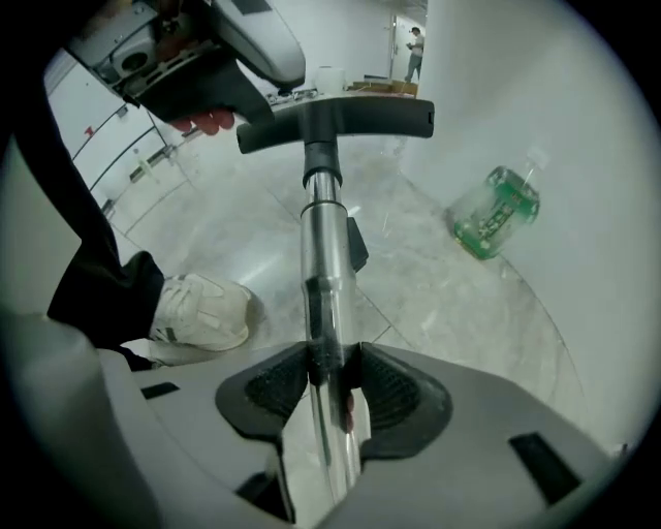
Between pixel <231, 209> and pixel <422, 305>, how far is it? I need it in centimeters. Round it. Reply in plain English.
The 3D distance between pixel <422, 305> and pixel <231, 209> comes to 48 cm.
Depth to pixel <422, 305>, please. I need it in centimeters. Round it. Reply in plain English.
In camera coordinates, pixel <422, 305> has a depth of 22 cm.
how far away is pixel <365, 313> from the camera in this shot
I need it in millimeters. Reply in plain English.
Pixel <365, 313> has a depth from the camera of 222 mm.
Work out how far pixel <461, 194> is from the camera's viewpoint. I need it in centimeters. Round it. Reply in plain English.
Pixel <461, 194> is at a depth of 27 cm.
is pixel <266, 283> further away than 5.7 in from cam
yes
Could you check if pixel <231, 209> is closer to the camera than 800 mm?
yes
